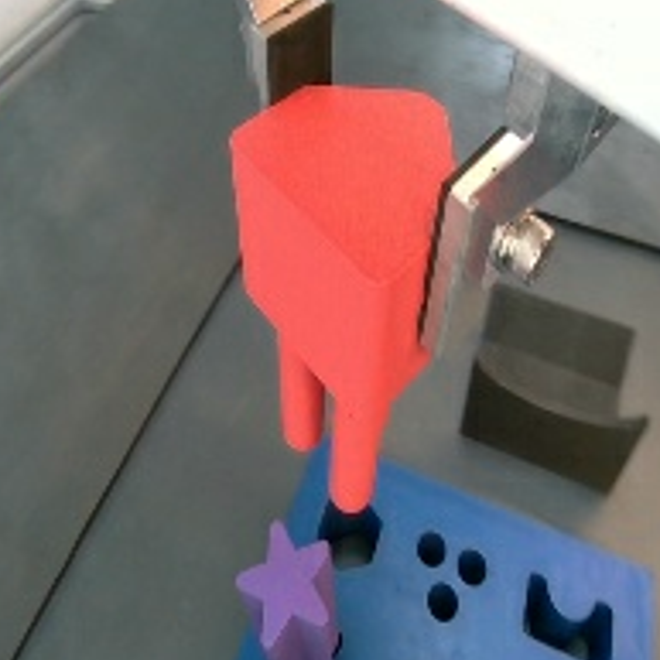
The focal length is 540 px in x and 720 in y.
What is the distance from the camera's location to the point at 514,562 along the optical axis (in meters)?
0.336

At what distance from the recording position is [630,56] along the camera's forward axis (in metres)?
0.067

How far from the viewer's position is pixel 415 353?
138mm

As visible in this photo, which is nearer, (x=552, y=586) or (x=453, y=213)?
(x=453, y=213)

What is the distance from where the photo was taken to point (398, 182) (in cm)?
12.9

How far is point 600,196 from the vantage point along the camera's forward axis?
1.780 ft

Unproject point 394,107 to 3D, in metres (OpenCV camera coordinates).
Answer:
(0.017, -0.044, 0.144)

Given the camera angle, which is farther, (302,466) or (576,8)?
(302,466)

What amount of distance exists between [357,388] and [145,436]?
36.7 cm

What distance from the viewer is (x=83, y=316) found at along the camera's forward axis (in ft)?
1.424

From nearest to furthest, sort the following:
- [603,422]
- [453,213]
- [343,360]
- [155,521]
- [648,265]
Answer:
1. [453,213]
2. [343,360]
3. [603,422]
4. [155,521]
5. [648,265]

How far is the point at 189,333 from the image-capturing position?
498mm

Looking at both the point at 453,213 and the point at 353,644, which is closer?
the point at 453,213

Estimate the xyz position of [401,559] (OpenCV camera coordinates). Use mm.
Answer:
(46, 110, 340)

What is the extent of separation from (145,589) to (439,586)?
0.701 feet

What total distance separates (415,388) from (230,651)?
0.218 metres

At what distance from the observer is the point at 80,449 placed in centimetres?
41.5

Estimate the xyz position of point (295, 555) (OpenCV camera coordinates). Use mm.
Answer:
(-16, 77, 242)

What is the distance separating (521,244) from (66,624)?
395 mm

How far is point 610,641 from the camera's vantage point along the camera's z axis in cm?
31.3

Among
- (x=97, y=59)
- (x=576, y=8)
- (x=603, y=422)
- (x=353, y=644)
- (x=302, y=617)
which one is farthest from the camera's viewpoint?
(x=97, y=59)

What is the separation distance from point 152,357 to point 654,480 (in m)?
0.420

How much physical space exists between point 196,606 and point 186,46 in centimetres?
40.2
